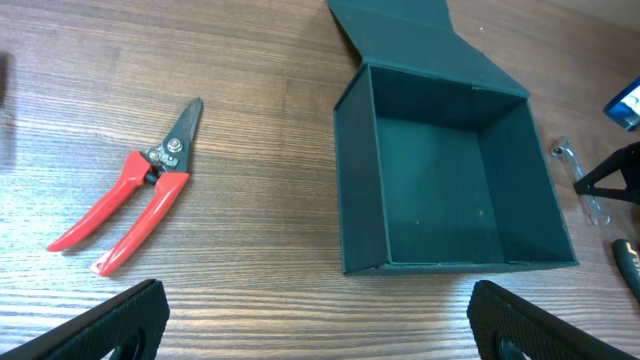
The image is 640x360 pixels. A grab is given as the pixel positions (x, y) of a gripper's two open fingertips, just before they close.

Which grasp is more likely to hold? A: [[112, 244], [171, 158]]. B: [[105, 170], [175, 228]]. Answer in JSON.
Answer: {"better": "B", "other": "too_narrow"}

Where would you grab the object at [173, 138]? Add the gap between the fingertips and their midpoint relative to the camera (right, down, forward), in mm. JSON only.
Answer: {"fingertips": [[119, 154], [194, 197]], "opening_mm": 71, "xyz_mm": [-138, -4, 274]}

